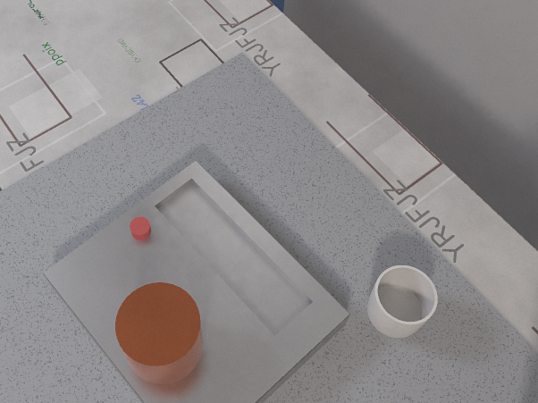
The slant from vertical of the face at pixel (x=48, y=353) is 90 degrees.
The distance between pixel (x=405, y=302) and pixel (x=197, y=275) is 15.4 cm.
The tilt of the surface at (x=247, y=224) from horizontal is 0 degrees.
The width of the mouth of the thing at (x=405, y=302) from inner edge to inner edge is 3.9 cm.
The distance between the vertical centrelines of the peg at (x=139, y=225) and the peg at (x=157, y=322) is 8.6 cm.
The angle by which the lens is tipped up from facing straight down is 28 degrees.
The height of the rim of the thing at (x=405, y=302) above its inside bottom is 3.1 cm.
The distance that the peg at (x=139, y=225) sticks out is 0.9 cm.
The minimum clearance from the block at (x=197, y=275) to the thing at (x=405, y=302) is 1.8 cm.
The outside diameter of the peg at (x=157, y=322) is 5.2 cm.
